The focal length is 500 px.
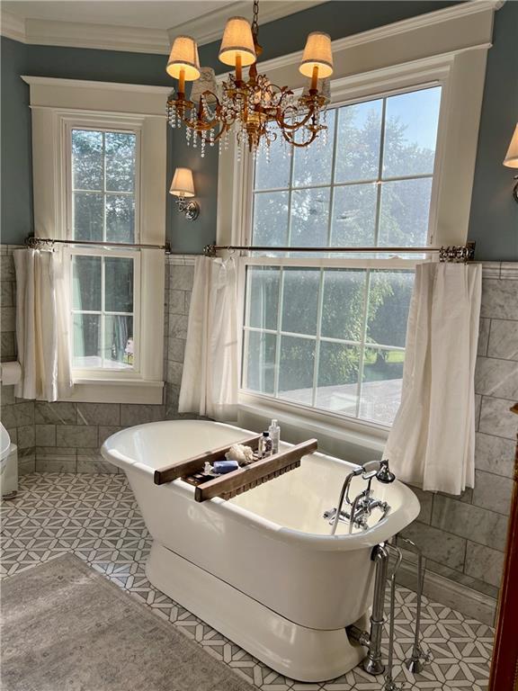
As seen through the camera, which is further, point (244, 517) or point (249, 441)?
point (249, 441)

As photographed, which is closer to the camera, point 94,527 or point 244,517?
point 244,517

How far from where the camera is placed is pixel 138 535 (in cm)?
299

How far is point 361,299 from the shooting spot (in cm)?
275

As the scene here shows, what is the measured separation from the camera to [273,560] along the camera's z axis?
1977 millimetres

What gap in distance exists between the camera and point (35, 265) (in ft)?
11.2

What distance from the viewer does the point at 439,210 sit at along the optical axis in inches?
94.0

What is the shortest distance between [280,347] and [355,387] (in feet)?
1.89

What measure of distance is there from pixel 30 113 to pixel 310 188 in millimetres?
2080

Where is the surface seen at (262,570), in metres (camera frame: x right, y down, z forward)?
(0.01, 0.92, 2.04)

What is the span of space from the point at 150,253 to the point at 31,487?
1865 mm

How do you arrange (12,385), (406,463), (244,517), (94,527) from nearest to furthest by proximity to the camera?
(244,517) < (406,463) < (94,527) < (12,385)

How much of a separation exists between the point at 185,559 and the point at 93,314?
1993 mm

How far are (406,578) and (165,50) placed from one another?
11.9 feet

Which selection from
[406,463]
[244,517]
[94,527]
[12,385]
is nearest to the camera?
[244,517]

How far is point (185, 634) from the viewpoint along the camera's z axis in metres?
2.19

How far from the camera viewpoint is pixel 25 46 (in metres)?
3.41

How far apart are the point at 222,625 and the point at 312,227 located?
212 cm

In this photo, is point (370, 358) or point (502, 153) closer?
point (502, 153)

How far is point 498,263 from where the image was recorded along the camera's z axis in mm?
2203

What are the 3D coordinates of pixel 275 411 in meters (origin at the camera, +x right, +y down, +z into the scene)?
(0.11, 0.42, 3.17)

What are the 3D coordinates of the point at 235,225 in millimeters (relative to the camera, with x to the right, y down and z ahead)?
(-156, -786, 3273)

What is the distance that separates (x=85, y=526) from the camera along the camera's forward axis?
3.05 metres
